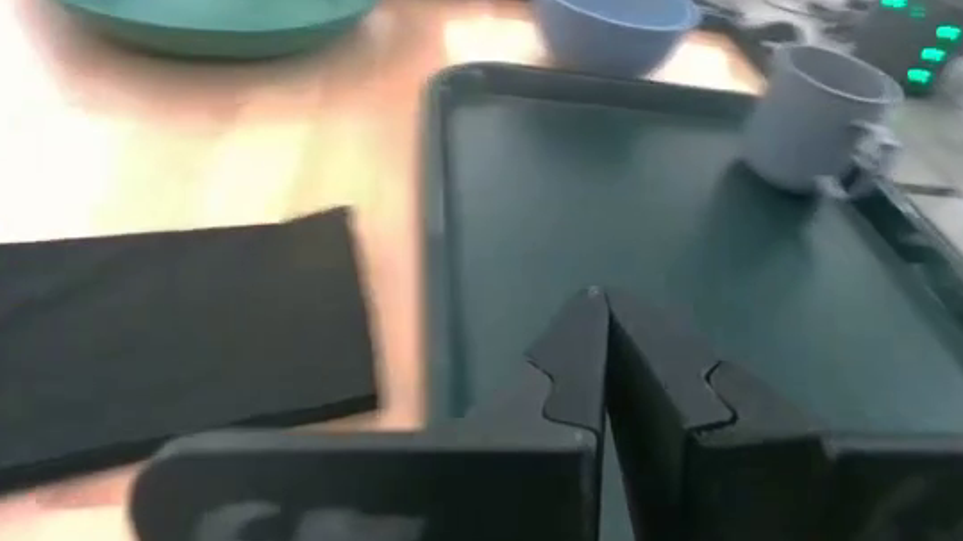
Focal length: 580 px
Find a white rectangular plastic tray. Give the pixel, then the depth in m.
Not in view.

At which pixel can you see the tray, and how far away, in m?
(692, 279), 0.35 m

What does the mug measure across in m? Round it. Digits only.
0.10

